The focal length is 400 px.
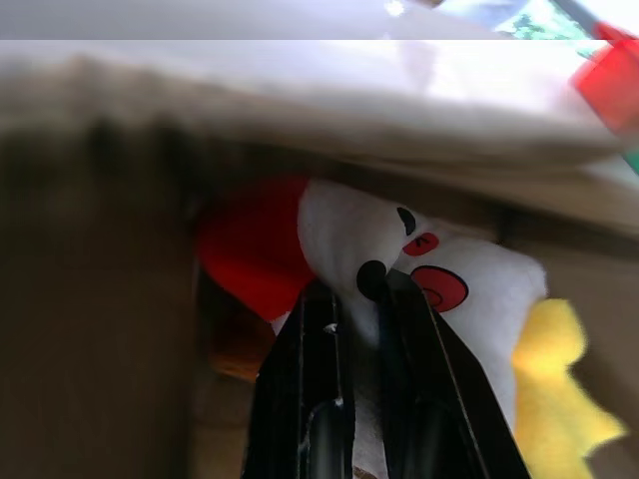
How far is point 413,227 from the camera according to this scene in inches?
4.41

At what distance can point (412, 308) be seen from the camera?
7.6 centimetres

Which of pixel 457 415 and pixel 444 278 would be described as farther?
pixel 444 278

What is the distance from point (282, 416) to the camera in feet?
0.197

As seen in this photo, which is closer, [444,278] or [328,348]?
[328,348]

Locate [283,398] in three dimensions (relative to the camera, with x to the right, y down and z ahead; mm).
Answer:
(-5, 25, 62)

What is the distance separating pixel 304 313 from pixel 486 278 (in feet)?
0.190

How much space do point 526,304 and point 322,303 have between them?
0.210ft

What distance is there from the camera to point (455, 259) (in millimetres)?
109

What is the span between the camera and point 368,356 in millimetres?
80

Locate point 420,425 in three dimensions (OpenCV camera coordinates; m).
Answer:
(0.017, 0.029, 0.061)

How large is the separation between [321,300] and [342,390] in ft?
0.070

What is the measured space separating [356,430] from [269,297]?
0.135 feet

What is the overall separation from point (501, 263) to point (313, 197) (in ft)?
0.186

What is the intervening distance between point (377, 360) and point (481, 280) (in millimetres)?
45

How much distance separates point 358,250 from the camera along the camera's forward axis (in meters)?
0.090

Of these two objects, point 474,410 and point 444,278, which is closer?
point 474,410

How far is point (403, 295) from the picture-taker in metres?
0.079

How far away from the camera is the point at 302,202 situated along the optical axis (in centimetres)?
10.8

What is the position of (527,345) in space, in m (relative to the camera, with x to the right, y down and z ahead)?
(0.057, 0.029, 0.105)

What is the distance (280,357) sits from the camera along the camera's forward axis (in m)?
0.069
